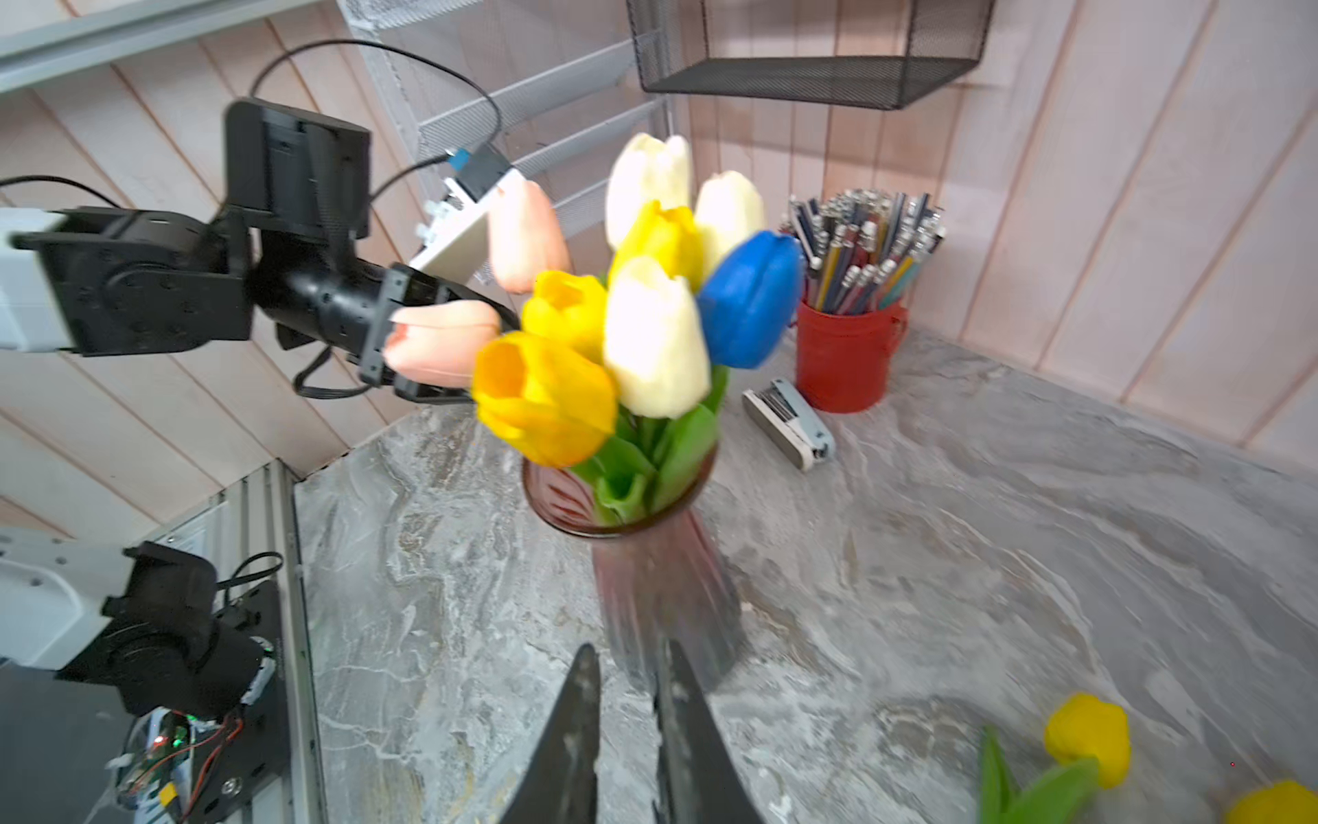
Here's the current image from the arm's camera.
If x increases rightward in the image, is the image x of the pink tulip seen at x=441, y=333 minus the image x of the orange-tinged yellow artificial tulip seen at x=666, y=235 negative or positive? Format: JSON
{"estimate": "negative"}
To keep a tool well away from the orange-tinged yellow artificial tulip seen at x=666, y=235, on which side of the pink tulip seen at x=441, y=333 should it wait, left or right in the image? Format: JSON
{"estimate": "left"}
